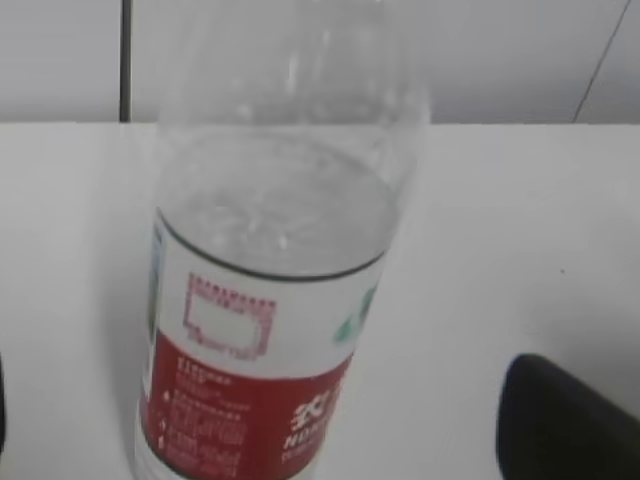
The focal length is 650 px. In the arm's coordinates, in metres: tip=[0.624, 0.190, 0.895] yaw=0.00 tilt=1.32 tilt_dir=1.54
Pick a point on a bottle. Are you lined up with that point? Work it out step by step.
Bottle: at (274, 310)
Going straight down, the gripper lands: below the image
Gap right in the image ≈ 0.004 m
Gap up in the image ≈ 0.031 m
Image right, in the arm's axes = (cos(yaw), sin(yaw)) = (cos(0.00), sin(0.00)) = (1.000, 0.000)
Image up, in the arm's axes = (-sin(yaw), cos(yaw)) = (0.000, 1.000)
Move = gap right × image right + gap up × image up = 0.004 × (1.000, 0.000) + 0.031 × (0.000, 1.000) = (0.004, 0.031) m
Goal = tip + move = (0.624, 0.190) + (0.004, 0.031) = (0.628, 0.221) m
Distance to move = √(0.004² + 0.031²) = 0.031 m
Lined up (within 0.02 m)? 0.031 ≥ 0.02, so no
